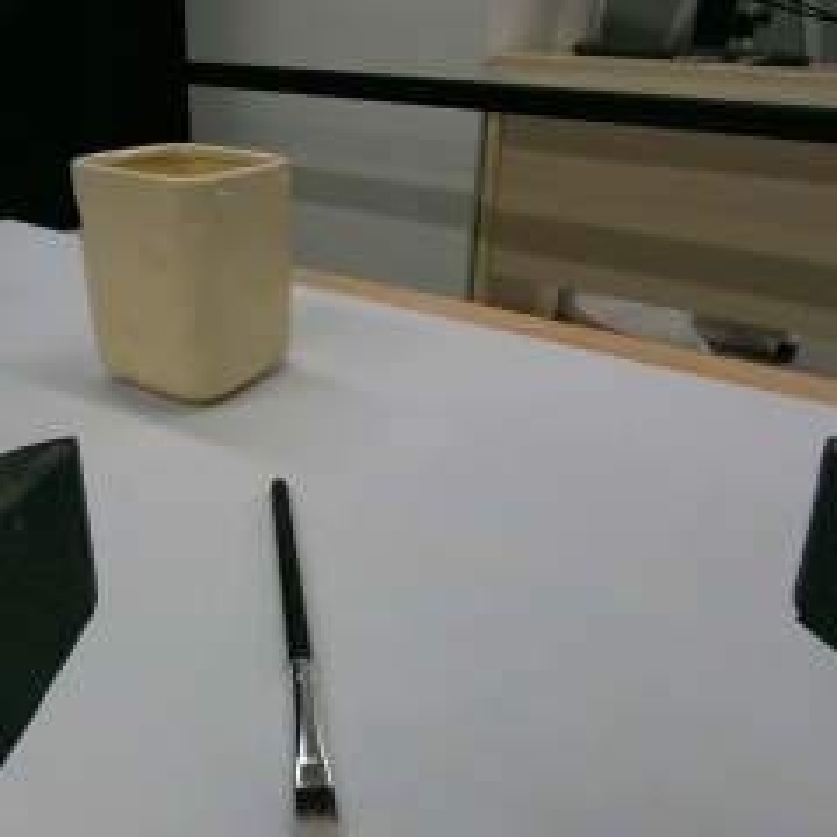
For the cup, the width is 96 millimeters.
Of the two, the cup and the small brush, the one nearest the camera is the small brush.
